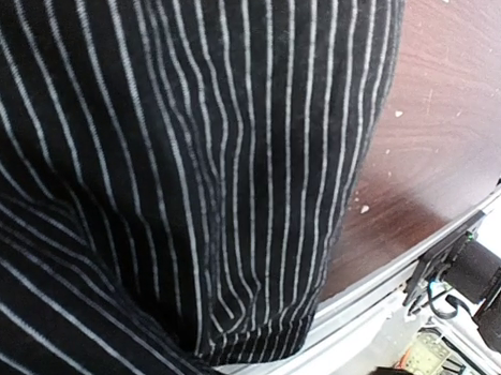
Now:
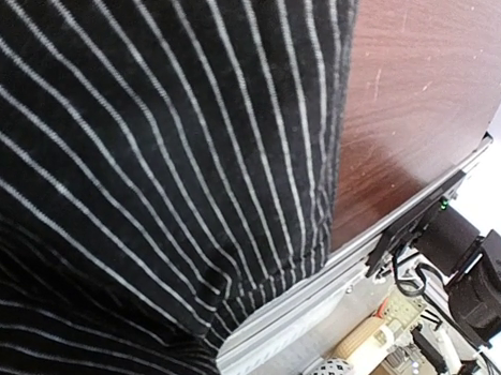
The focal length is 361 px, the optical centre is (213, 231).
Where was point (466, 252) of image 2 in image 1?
[492, 278]
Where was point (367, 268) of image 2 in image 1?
[405, 295]
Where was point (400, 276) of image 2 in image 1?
[434, 304]
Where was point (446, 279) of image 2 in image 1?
[475, 307]
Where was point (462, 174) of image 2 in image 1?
[483, 213]
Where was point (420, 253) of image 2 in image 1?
[448, 286]
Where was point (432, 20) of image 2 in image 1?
[464, 56]
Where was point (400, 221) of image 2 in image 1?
[434, 249]
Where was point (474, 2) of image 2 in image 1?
[491, 45]
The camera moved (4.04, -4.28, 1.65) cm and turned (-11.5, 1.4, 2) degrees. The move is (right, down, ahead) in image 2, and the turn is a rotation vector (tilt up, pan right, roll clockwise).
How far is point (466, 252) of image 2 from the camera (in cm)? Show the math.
Match in image 1: (492, 278)
Lens distortion: too large to triangulate
Depth by eye ≈ 29.9 cm
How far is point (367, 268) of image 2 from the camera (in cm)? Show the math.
Match in image 1: (405, 295)
Lens distortion: too large to triangulate
Depth by eye ≈ 32.7 cm
